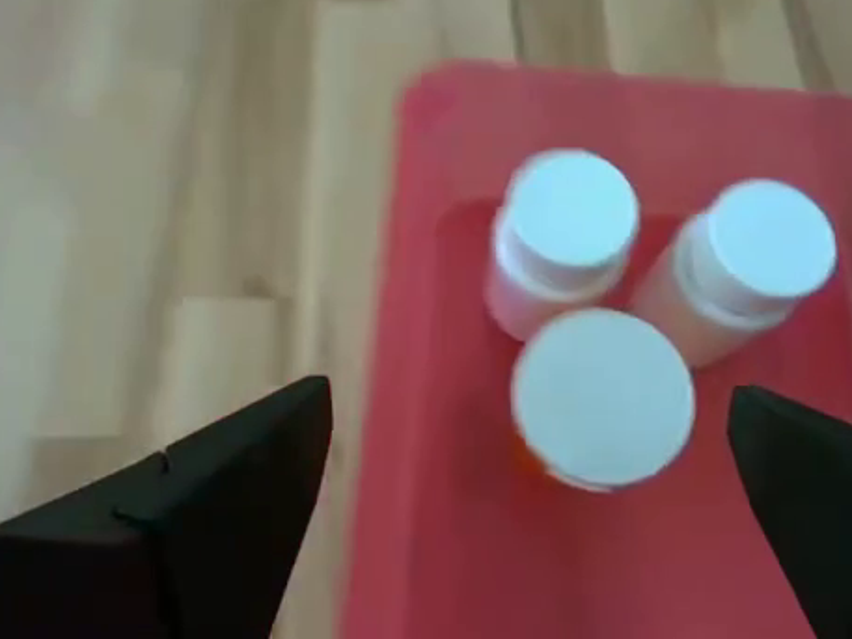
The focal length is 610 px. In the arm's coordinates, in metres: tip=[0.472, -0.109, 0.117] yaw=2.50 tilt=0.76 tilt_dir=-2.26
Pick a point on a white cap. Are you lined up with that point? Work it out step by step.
White cap: pixel (603, 399)
Going straight down, the gripper lands at: (501, 491)
Error right in the image ≈ 0.022 m
Error up in the image ≈ 0.014 m
Image right, in the arm's axes = (cos(yaw), sin(yaw)) = (cos(2.50), sin(2.50)) = (-0.801, 0.598)
Image up, in the arm's axes = (-sin(yaw), cos(yaw)) = (-0.598, -0.801)
Move = error right · image right + error up · image up = 0.022 · (-0.801, 0.598) + 0.014 · (-0.598, -0.801) = (-0.026, 0.002) m
Target = tip + move = (0.472, -0.109) + (-0.026, 0.002) = (0.446, -0.107) m
Distance to move = √((-0.026)² + 0.002²) = 0.026 m
Lined up (within 0.02 m)? 0.026 ≥ 0.02, so no
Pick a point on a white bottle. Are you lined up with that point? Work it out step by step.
White bottle: pixel (748, 259)
Going straight down, the gripper lands at: (501, 491)
Error right in the image ≈ 0.065 m
Error up in the image ≈ 0.053 m
Image right, in the arm's axes = (cos(yaw), sin(yaw)) = (cos(2.50), sin(2.50)) = (-0.801, 0.598)
Image up, in the arm's axes = (-sin(yaw), cos(yaw)) = (-0.598, -0.801)
Move = error right · image right + error up · image up = 0.065 · (-0.801, 0.598) + 0.053 · (-0.598, -0.801) = (-0.084, -0.004) m
Target = tip + move = (0.472, -0.109) + (-0.084, -0.004) = (0.388, -0.113) m
Distance to move = √((-0.084)² + (-0.004)²) = 0.084 m
Lined up (within 0.02 m)? 0.084 ≥ 0.02, so no
